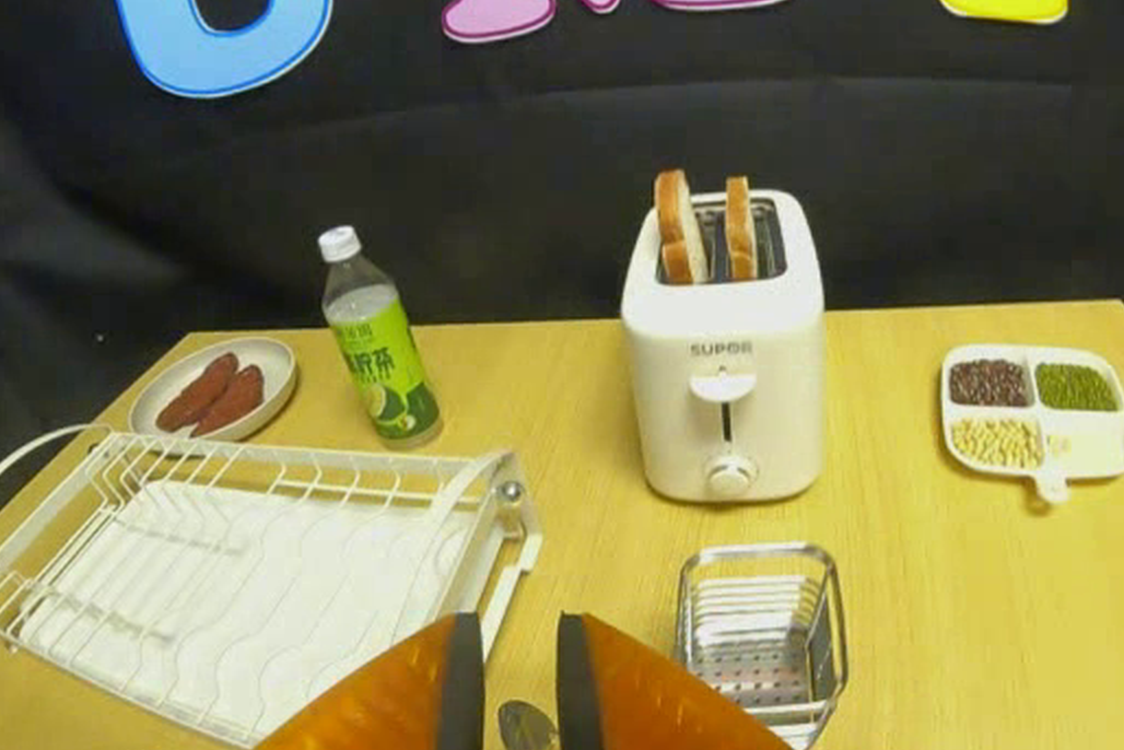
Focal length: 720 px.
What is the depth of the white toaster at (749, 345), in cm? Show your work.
Real span ≈ 11.3 cm
Endpoints: (629, 349), (823, 343)
Span in the image = √((823 − 629)² + (349 − 343)²) = 194 px
Depth = focal length × real span ÷ span in the image = 720 × 11.3 ÷ 194 = 41.9 cm
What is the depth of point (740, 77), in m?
0.63
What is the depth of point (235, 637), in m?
0.41
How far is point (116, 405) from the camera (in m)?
0.75
